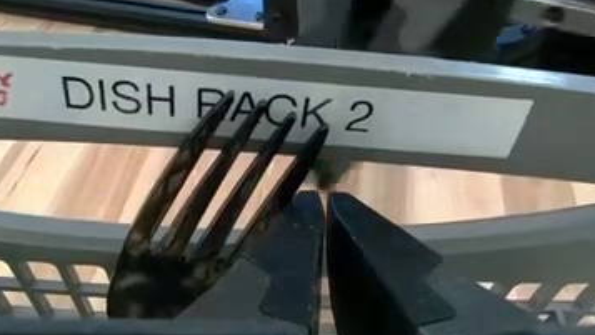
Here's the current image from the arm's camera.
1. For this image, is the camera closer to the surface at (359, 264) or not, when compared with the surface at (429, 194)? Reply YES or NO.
YES
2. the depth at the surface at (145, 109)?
9.5cm
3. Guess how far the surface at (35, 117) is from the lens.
9.5cm
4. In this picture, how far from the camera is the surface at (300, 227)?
8.6cm
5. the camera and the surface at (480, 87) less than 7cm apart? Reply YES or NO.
NO
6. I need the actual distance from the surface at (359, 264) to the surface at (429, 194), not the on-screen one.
27.2cm
